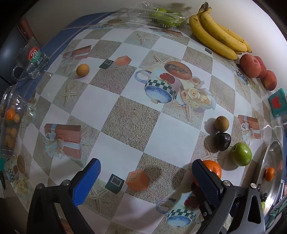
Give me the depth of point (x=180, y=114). ~15.9 centimetres
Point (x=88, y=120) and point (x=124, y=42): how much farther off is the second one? ~3.8 centimetres
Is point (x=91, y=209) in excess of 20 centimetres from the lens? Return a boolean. False
